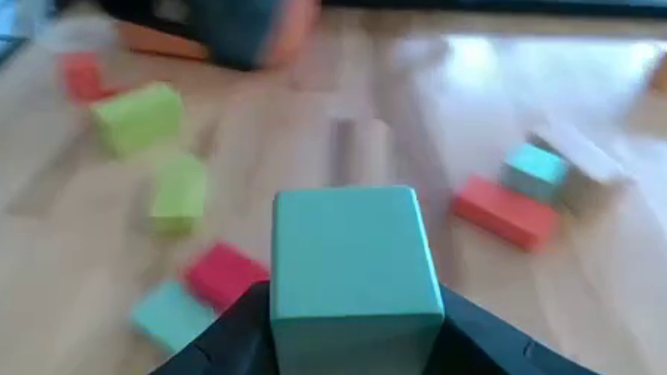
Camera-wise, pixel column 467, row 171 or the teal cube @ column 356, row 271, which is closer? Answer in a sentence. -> From the camera's viewpoint, the closer of pixel column 467, row 171 and the teal cube @ column 356, row 271 is the teal cube @ column 356, row 271.
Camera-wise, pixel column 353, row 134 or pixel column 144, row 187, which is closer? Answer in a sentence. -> From the camera's viewpoint, the closer of pixel column 353, row 134 and pixel column 144, row 187 is pixel column 144, row 187.
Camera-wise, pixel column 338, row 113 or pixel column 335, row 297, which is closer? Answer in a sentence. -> From the camera's viewpoint, the closer of pixel column 338, row 113 and pixel column 335, row 297 is pixel column 335, row 297.
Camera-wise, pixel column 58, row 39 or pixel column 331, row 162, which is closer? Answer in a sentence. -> From the camera's viewpoint, the closer of pixel column 58, row 39 and pixel column 331, row 162 is pixel column 331, row 162.
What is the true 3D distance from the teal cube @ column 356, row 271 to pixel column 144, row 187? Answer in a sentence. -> A string stretched from the teal cube @ column 356, row 271 to pixel column 144, row 187 would measure 28.1 cm.
